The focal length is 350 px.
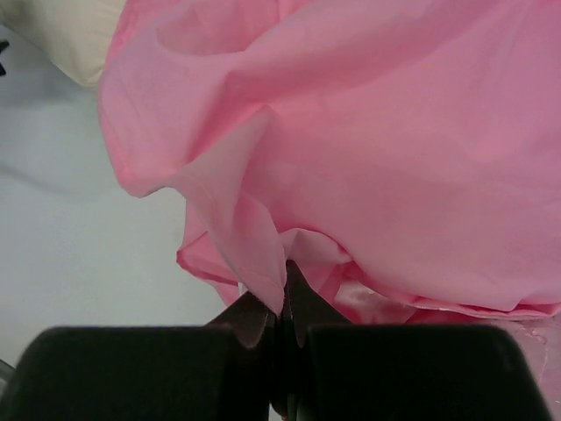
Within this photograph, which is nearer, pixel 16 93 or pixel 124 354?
pixel 124 354

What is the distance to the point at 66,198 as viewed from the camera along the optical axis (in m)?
0.387

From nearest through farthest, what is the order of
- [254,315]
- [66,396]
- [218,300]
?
[66,396] → [254,315] → [218,300]

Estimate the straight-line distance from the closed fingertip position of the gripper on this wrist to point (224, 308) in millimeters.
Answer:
197

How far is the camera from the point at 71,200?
0.384 metres

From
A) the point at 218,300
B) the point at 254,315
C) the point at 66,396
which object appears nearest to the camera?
the point at 66,396

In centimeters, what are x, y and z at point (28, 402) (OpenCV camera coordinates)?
(-2.2, 1.7, 3.0)

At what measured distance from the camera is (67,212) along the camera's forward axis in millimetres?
387

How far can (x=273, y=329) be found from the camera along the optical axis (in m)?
0.080

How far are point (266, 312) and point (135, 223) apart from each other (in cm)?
30.8

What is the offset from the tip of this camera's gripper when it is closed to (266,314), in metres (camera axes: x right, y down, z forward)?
(-0.003, 0.002, -0.062)

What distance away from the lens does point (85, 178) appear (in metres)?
0.377

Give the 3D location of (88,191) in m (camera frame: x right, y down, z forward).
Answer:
(-0.215, -0.023, 0.376)

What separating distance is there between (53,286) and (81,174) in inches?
5.45

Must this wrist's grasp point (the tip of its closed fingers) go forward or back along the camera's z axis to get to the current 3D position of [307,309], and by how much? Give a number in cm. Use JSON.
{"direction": "back", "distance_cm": 5.9}

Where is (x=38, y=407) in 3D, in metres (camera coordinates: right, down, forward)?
(-0.021, 0.017, 0.029)

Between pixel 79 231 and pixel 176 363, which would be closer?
pixel 176 363

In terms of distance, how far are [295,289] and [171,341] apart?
2.94 inches

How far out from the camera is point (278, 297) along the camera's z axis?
99 millimetres

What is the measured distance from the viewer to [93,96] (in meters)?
0.371

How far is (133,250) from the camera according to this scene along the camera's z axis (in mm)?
359

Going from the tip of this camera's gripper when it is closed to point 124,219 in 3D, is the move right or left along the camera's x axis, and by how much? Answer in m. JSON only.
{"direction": "left", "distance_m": 0.166}

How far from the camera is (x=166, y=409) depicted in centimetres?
2.9

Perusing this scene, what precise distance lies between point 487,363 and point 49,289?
1.569ft

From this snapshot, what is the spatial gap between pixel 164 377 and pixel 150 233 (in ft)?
1.129

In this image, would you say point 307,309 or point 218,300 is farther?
point 218,300
